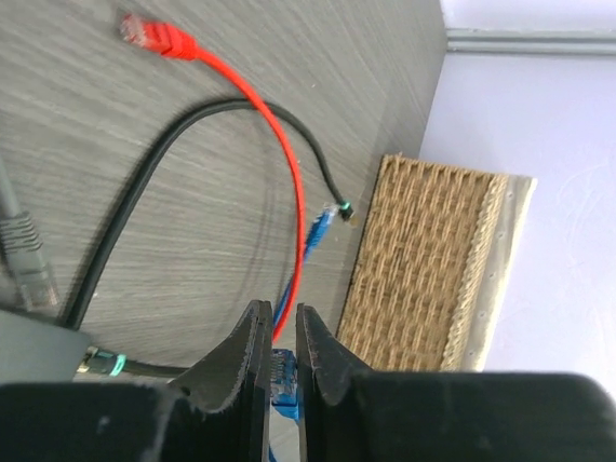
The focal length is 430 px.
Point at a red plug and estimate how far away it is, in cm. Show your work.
Position in the image: (162, 38)
Endpoints: (122, 22), (196, 52)
Size in pixels = √((196 - 122)² + (52 - 22)²) = 80 px
True size ≈ 4.0 cm
Distance = focal length × true size / size in pixels = 430 × 4.0 / 80 = 21.5 cm
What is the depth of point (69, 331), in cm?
17.7
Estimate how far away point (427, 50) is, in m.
0.627
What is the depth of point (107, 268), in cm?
21.7
